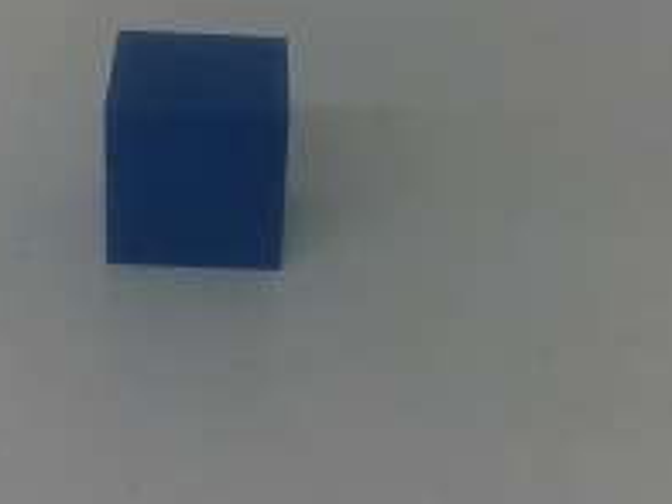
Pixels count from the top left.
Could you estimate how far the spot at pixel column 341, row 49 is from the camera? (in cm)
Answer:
roughly 57.5 cm
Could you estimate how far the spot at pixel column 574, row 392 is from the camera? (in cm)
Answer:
roughly 40.2 cm
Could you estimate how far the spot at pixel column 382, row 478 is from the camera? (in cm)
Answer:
roughly 36.9 cm
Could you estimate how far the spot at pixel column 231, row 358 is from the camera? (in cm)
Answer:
roughly 40.6 cm
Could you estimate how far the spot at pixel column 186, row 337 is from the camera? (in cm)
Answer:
roughly 41.2 cm
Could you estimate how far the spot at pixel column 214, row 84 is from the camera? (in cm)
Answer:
roughly 42.2 cm
